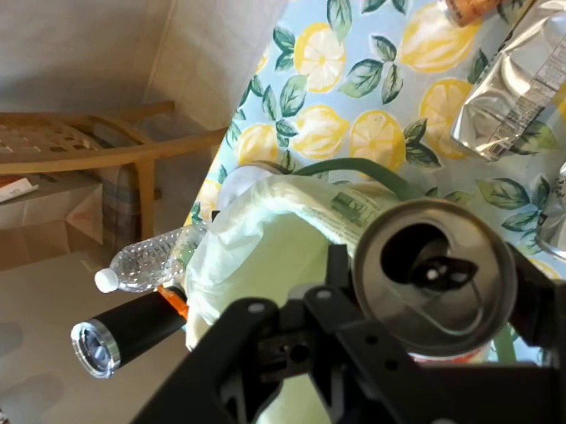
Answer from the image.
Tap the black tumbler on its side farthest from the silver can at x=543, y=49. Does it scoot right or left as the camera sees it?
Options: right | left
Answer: right
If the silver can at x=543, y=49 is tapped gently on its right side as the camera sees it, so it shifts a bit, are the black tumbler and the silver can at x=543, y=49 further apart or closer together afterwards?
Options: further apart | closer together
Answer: closer together
